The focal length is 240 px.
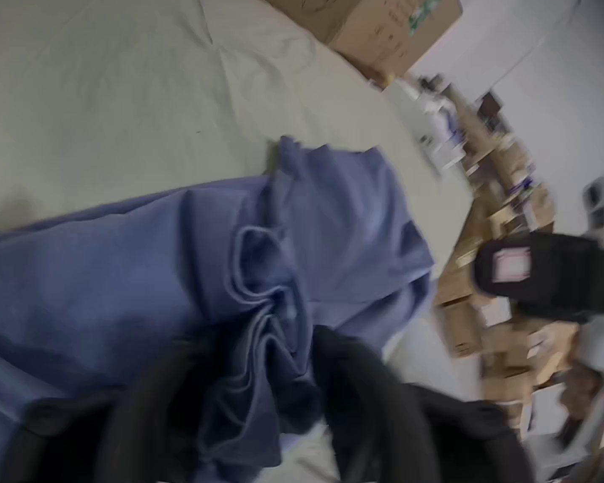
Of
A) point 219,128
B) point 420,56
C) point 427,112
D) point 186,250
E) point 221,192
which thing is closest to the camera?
point 186,250

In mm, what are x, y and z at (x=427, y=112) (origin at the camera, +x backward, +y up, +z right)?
(-526, 330, 345)

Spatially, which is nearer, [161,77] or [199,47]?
[161,77]

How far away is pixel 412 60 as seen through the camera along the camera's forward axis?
2.433 feet

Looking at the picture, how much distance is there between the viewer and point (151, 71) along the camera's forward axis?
146mm

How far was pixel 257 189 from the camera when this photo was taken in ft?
0.518

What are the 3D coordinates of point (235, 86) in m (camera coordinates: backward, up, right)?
(-0.194, 0.151, -0.061)

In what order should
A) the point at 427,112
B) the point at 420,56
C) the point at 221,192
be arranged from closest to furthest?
1. the point at 221,192
2. the point at 427,112
3. the point at 420,56

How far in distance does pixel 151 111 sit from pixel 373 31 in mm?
756

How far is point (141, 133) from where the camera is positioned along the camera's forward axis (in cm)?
12.4

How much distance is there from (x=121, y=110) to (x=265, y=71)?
0.602 ft

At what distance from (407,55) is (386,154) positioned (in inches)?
30.53

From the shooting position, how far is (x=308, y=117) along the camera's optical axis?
0.236 meters

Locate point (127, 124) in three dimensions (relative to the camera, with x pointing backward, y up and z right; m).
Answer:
(-0.120, 0.079, -0.116)

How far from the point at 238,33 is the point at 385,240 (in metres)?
0.349

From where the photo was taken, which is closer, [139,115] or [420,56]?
[139,115]

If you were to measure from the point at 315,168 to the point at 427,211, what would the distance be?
211 millimetres

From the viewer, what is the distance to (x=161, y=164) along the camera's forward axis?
126 mm

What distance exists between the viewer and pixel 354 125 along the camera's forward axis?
0.292 meters

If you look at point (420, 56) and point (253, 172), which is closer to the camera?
point (253, 172)

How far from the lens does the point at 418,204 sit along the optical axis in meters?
0.301

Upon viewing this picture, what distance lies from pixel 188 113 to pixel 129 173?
72 millimetres

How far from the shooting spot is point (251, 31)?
11.09 inches
